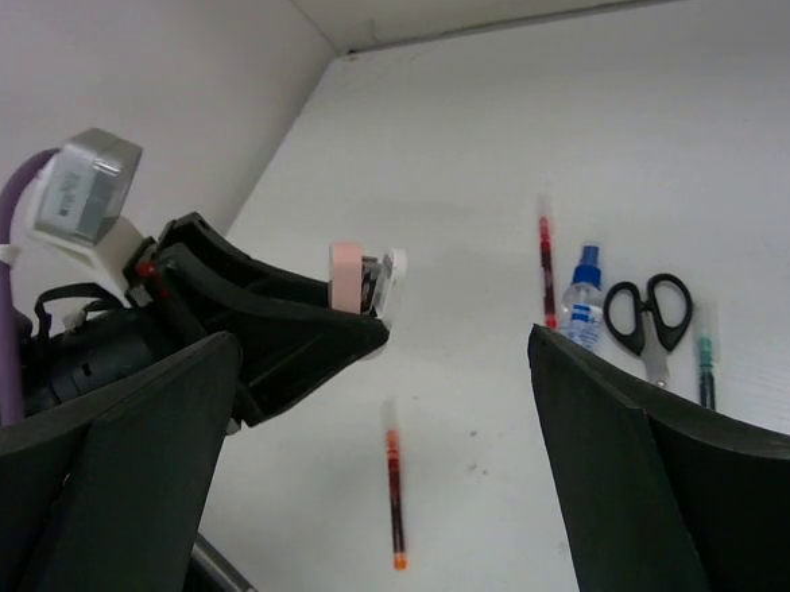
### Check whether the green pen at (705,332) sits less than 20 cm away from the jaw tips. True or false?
False

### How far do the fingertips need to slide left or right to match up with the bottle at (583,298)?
Right: 14.8 cm

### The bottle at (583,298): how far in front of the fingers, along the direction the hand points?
17.0 cm

